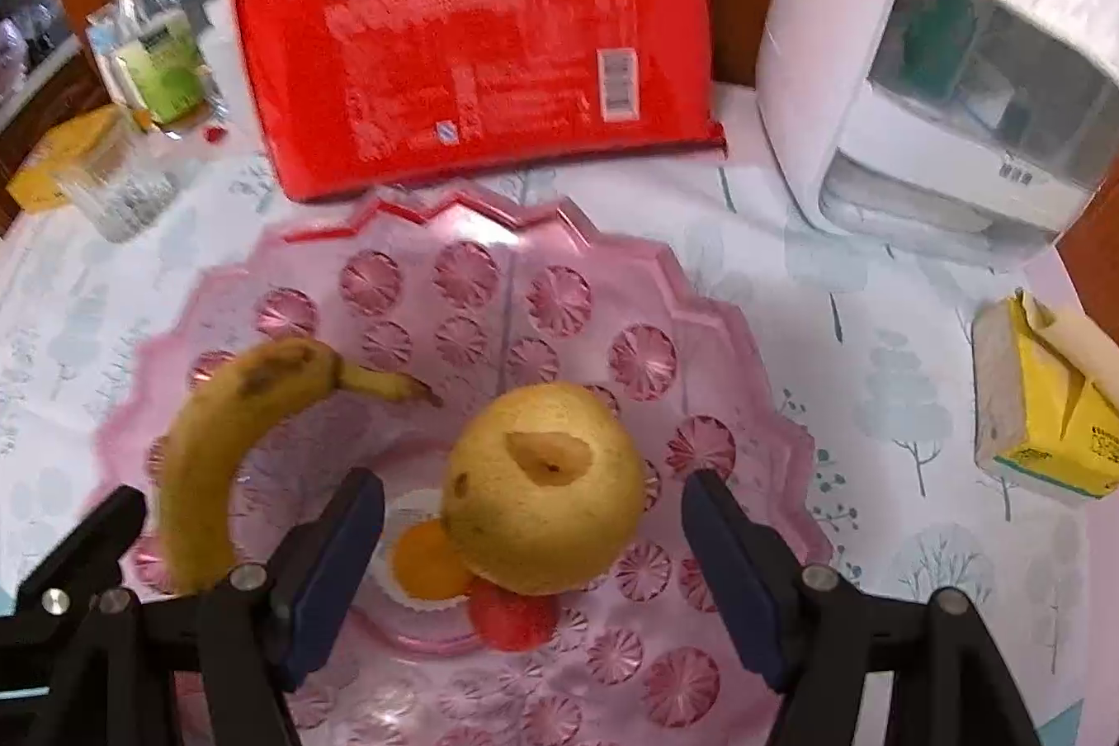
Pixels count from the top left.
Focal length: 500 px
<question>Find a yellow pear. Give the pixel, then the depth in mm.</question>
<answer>(544, 492), 142 mm</answer>
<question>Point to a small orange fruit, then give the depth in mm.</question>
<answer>(428, 558), 168 mm</answer>
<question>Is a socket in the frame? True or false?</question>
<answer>False</answer>
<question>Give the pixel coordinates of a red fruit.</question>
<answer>(511, 616)</answer>
